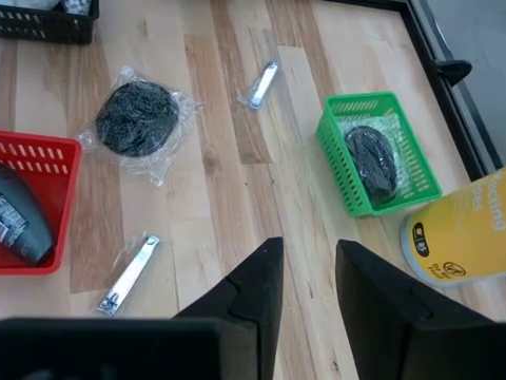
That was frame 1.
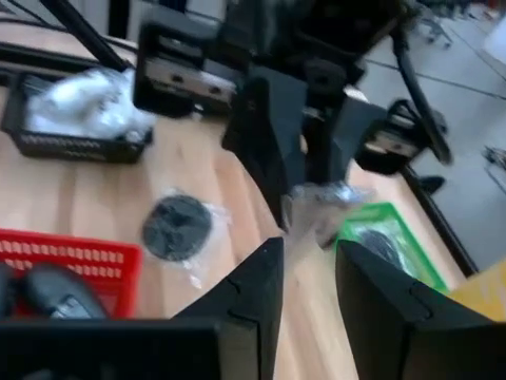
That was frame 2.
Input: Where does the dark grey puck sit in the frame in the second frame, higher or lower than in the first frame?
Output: Lower.
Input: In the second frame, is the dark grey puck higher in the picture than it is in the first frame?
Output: No.
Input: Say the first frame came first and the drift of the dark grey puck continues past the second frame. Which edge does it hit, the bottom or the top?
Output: The bottom.
